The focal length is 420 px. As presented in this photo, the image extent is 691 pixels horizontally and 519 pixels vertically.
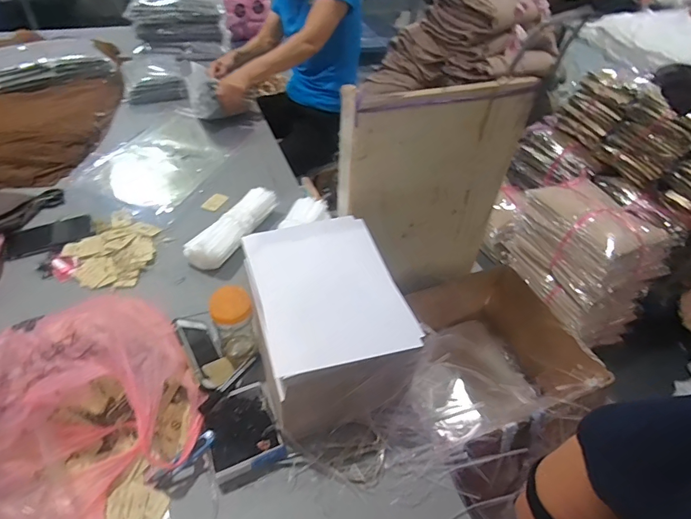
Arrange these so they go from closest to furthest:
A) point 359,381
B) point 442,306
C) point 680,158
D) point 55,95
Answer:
point 359,381
point 442,306
point 55,95
point 680,158

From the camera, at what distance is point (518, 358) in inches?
43.53

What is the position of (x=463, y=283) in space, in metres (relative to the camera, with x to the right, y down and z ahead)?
(0.294, 0.058, 1.041)

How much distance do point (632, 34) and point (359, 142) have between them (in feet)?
6.43

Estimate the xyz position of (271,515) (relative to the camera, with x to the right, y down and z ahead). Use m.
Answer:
(-0.097, 0.334, 0.547)

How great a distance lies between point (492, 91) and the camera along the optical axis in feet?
2.33

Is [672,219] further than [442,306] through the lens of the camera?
Yes

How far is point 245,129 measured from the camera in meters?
1.26

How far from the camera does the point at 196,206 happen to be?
1.00 m

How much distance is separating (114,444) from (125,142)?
89.6cm

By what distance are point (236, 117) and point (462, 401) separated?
105.6 centimetres

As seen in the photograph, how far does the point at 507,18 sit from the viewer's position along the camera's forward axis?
5.790 ft

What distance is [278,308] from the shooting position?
596 mm

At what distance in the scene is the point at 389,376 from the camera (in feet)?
1.91

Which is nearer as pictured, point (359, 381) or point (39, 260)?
point (359, 381)

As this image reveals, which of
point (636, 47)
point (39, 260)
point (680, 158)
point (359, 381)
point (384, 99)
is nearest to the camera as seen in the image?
point (359, 381)

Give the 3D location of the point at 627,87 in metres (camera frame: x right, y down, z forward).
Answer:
(0.988, -0.600, 1.465)

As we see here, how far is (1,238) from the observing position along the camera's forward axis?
841 millimetres

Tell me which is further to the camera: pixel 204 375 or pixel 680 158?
pixel 680 158

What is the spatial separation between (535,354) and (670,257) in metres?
0.74

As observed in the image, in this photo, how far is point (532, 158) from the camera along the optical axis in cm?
178.8

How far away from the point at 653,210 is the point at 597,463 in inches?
57.33

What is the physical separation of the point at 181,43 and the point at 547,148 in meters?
1.50
